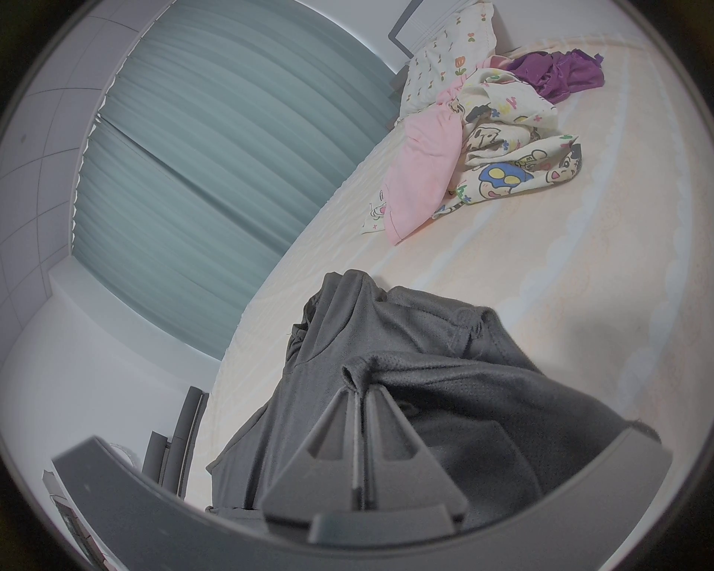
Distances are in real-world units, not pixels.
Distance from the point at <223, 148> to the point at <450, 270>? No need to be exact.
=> 65 in.
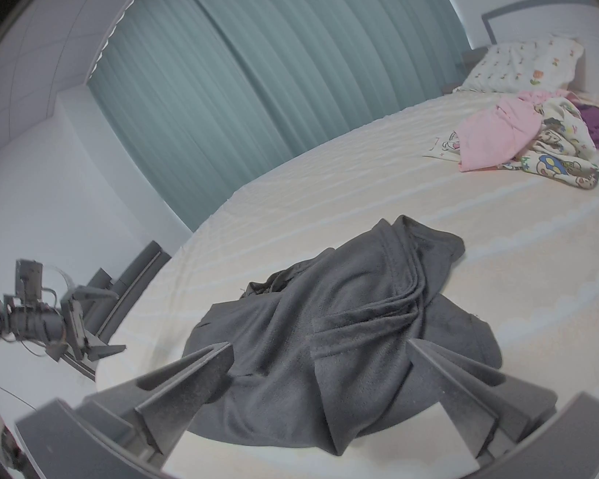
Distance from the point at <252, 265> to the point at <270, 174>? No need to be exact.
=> 36 in.
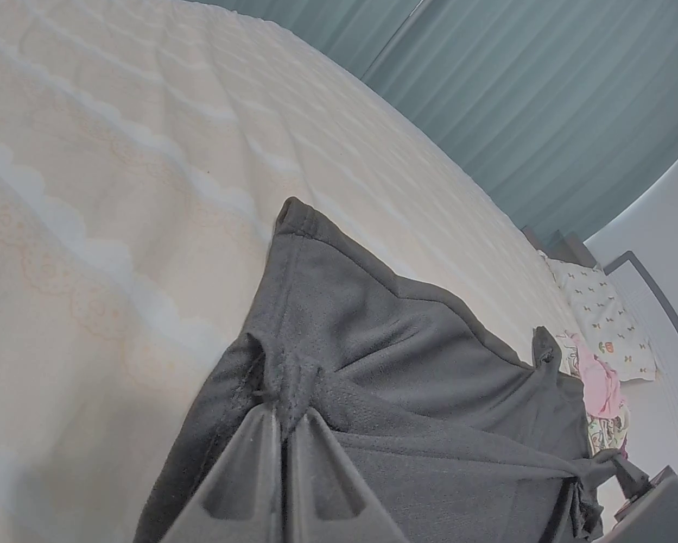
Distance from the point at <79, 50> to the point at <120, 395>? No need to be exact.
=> 11 in.
